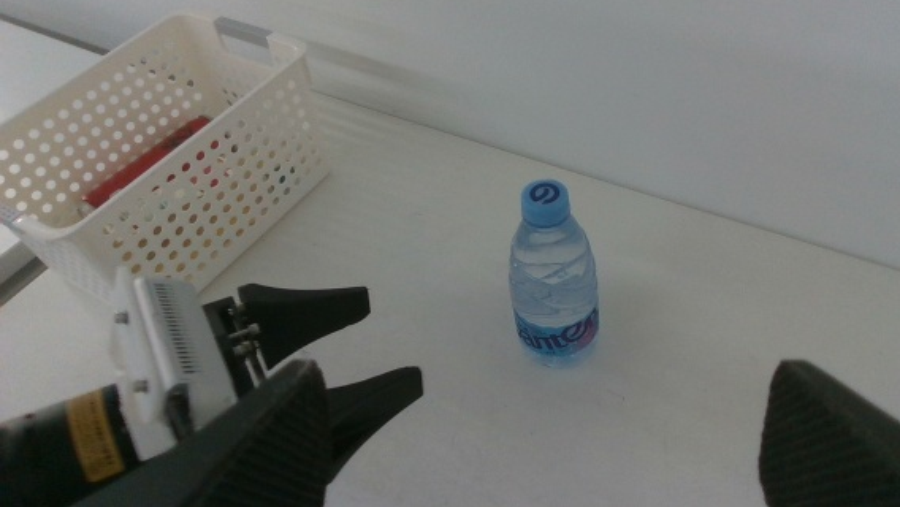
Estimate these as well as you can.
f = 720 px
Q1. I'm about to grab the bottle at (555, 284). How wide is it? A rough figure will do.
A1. Roughly 6 centimeters.

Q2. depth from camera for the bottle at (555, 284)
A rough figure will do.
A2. Roughly 49 centimeters.

